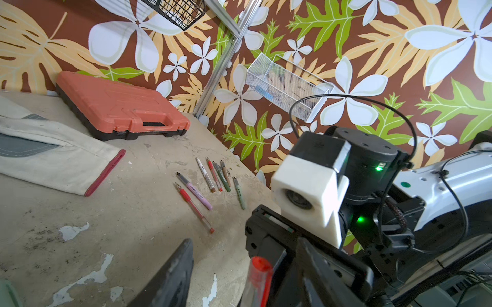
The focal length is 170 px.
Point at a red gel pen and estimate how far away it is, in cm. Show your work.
Position in the image: (254, 292)
Edges: (246, 280), (270, 285)
Apparent size = √((270 - 246)² + (285 - 280)²) = 25 px
Physical size ≈ 1.2 cm
Depth = focal length · physical size / apparent size = 170 · 1.2 / 25 = 8.2 cm
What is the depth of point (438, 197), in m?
0.225
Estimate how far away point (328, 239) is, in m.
0.134
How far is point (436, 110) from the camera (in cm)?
50.4
